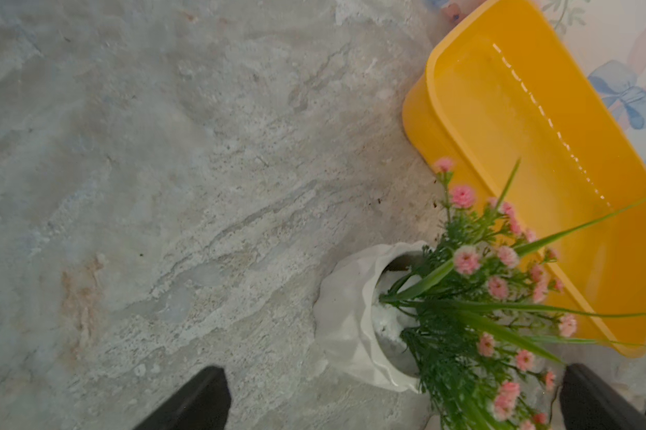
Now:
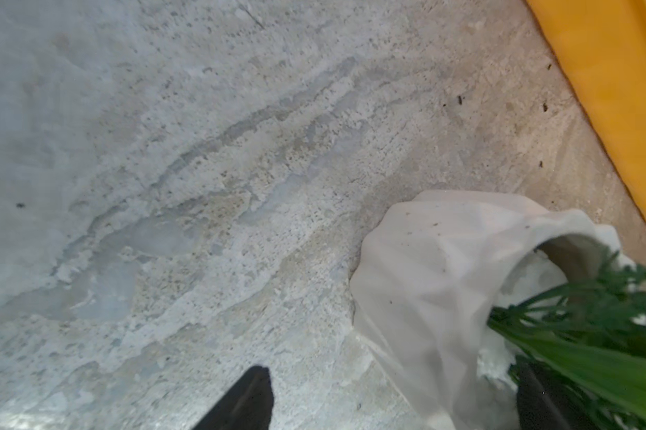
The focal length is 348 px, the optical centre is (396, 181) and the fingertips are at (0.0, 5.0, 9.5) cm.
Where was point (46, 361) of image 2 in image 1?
[139, 343]
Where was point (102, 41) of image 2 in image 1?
[190, 175]
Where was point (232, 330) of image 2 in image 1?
[241, 334]
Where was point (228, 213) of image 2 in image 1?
[244, 263]
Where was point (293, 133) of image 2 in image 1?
[282, 219]
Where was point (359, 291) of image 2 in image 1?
[318, 314]
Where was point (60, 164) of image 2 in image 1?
[162, 234]
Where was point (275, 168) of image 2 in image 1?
[271, 239]
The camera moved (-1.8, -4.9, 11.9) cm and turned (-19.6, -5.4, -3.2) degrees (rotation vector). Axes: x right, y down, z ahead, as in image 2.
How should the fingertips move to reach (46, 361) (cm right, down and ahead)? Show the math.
Same point in image 1: (139, 343)
Lens distortion: small
Without the rotation = (139, 343) rotated by (19.6, 5.4, 3.2) degrees = (200, 197)
Shift in y = 197 - 361 = -164 px
Pixels from centre = 197 - 181 = 16 px
Depth = (focal length · move down - pixels from centre · move ahead) / shift = (348 · (-4.9) - 16 · 11.9) / (-164) = (-1705.2 - 190.4) / (-164) = -1895.6 / (-164) = 11.6 cm
Right of the camera ≈ -11.7 cm
Down from the camera ≈ 5.6 cm
Offset = (right, down, depth) - fingertips = (-11.7, 5.6, 11.6) - (0.0, 5.0, 9.5) = (-11.7, 0.6, 2.1) cm
Between the fingers? no
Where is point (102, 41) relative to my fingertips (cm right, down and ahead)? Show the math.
Same point in image 1: (190, 175)
Lens distortion: small
Without the rotation = (190, 175) rotated by (19.6, 5.4, 3.2) degrees = (224, 43)
Shift in x = 224 - 102 = 122 px
Pixels from centre = 224 - 396 = -172 px
Depth = (focal length · move right - pixels from centre · move ahead) / shift = (348 · (-1.8) - (-172) · 11.9) / 122 = (-626.4 - (-2046.8)) / 122 = 1420.4 / 122 = 11.6 cm
Right of the camera ≈ -9.8 cm
Down from the camera ≈ -4.4 cm
Offset = (right, down, depth) - fingertips = (-9.8, -4.4, 11.6) - (0.0, 5.0, 9.5) = (-9.8, -9.4, 2.1) cm
Between the fingers? no
